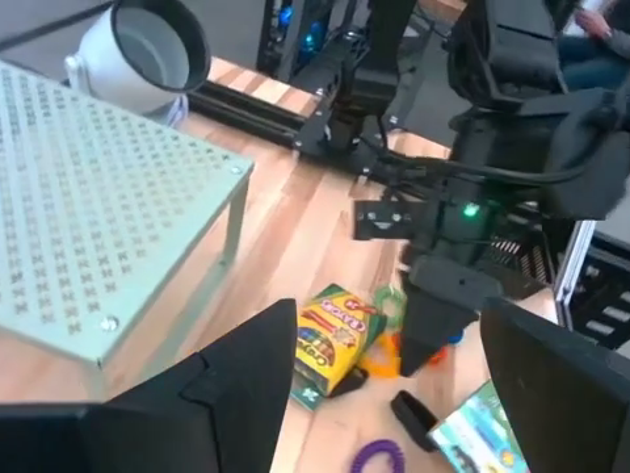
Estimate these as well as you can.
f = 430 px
From the camera's point of view, is the spot at pixel (526, 283) more than 0.99 m away? Reply YES or NO.
NO
Could you estimate how far the spot at pixel (121, 170) is from the camera?
0.351 m
How far is the black clip at (412, 414) beyond the spot at pixel (87, 217) as seen from the camera?
0.073 m
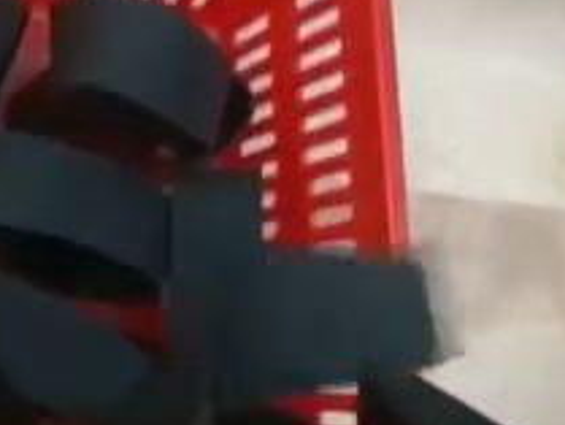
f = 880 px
From the camera's point of view, is the spot at pixel (563, 204) more than 0.49 m away? Reply YES or NO.
NO
Could you estimate how far the spot at pixel (536, 266) is from the camera?
0.264 m
How far is the spot at pixel (523, 380) beyond the spot at pixel (82, 180) as seen from the camera?
0.087 m
